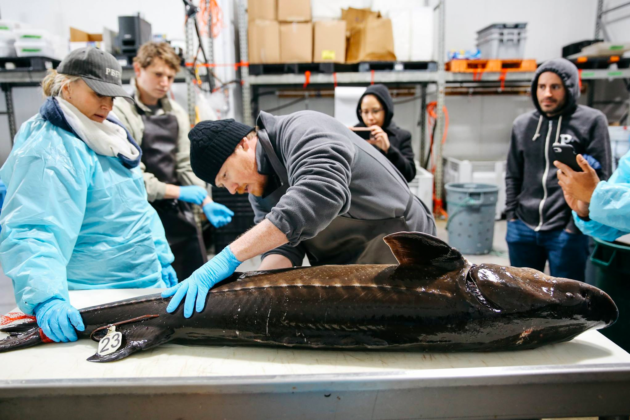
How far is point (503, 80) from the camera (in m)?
5.70
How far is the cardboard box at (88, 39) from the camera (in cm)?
498.0
